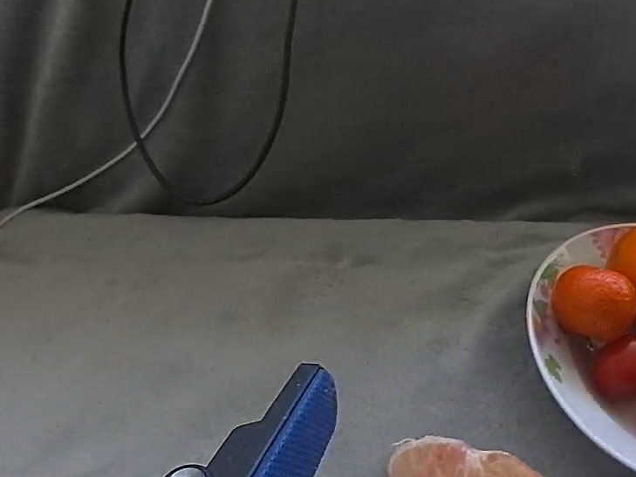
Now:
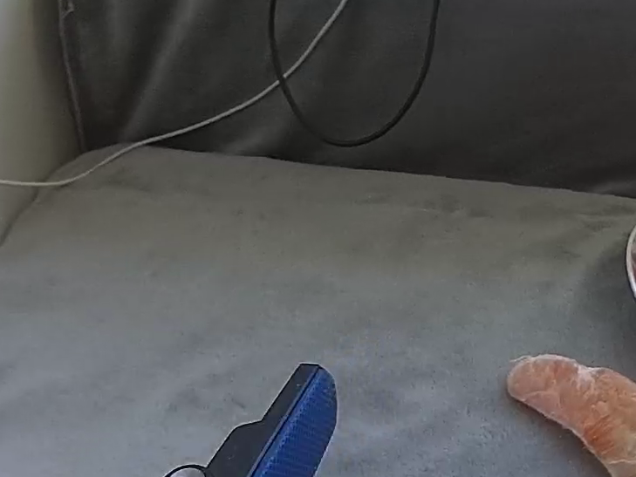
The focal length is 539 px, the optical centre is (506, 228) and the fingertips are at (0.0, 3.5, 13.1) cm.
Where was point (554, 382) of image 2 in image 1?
[438, 471]
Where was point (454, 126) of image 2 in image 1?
[335, 159]
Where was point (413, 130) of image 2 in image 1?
[289, 170]
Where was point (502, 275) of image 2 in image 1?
[388, 335]
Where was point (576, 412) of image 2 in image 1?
out of view
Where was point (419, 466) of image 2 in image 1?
out of view
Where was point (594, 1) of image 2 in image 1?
[482, 5]
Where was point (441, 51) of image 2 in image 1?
[301, 81]
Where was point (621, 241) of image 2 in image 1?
[526, 284]
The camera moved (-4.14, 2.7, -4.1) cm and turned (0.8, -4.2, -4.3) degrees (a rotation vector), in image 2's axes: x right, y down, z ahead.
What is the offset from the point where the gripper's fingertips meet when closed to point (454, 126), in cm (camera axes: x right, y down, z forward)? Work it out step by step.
Match in image 1: (335, 159)
Lens distortion: too large to triangulate
Estimated depth ≈ 36.8 cm
Right of the camera = (x - centre x) * depth / focal length = (454 - 506) * 36.8 / 539 = -3.6 cm
Down from the camera = (y - centre y) * depth / focal length = (126 - 228) * 36.8 / 539 = -7.0 cm
Offset = (right, down, depth) - fingertips = (-3.6, -7.0, 36.8) - (0.0, 3.5, 13.1) = (-3.6, -10.5, 23.7) cm
Between the fingers? no
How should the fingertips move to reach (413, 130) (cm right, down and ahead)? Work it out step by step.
Match in image 1: (289, 170)
Lens distortion: too large to triangulate
Estimated depth ≈ 36.5 cm
Right of the camera ≈ -6.4 cm
Down from the camera ≈ -6.8 cm
Offset = (right, down, depth) - fingertips = (-6.4, -6.8, 36.5) - (0.0, 3.5, 13.1) = (-6.4, -10.3, 23.4) cm
Between the fingers? no
